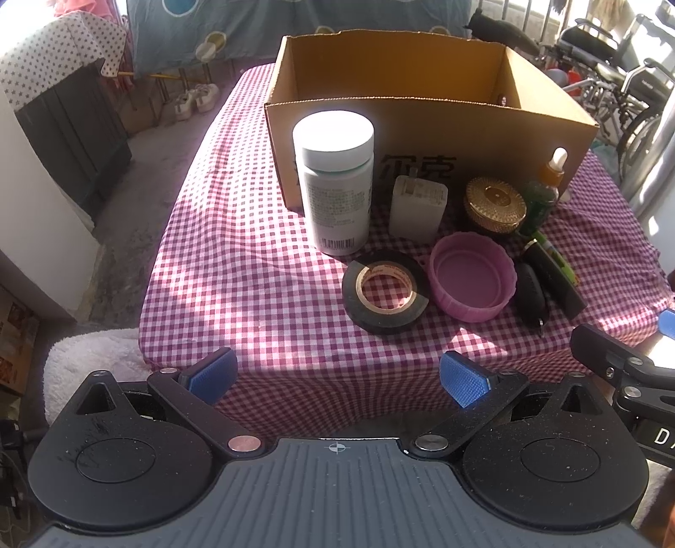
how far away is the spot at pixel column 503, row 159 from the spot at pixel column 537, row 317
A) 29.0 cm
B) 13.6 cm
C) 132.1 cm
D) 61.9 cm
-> B
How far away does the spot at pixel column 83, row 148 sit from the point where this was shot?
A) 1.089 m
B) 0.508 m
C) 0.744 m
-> C
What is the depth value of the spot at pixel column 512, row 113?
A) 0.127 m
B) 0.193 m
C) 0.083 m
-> B
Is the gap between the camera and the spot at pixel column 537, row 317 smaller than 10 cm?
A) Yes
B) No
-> B
